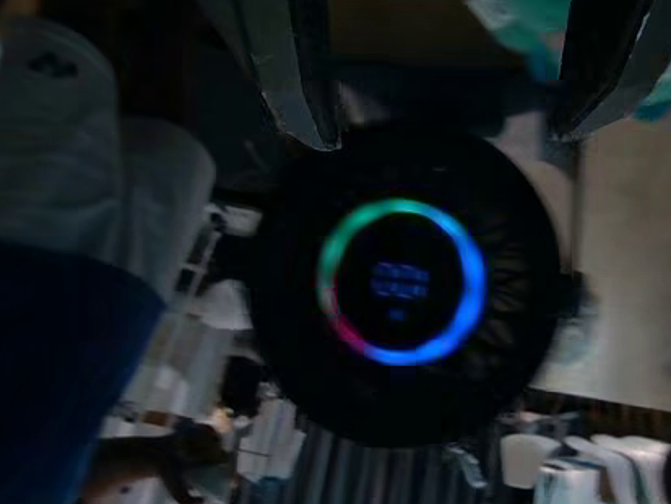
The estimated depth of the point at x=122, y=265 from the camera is 91 cm.
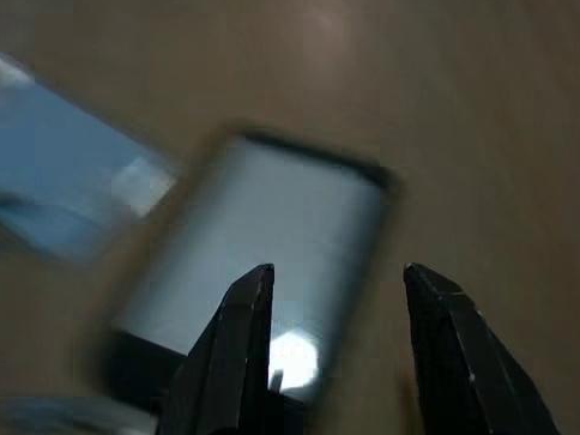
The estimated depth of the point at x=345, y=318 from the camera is 15 cm.
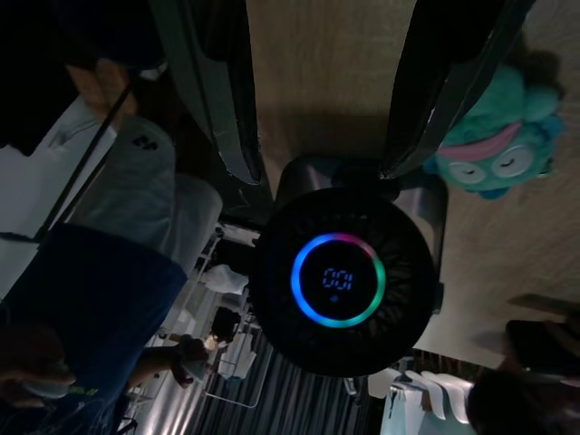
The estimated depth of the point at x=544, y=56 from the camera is 21 cm.
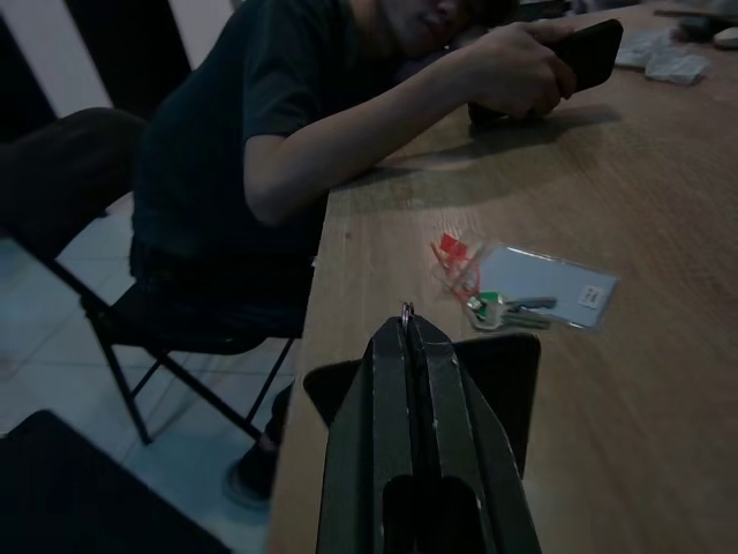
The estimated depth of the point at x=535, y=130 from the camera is 53 cm.
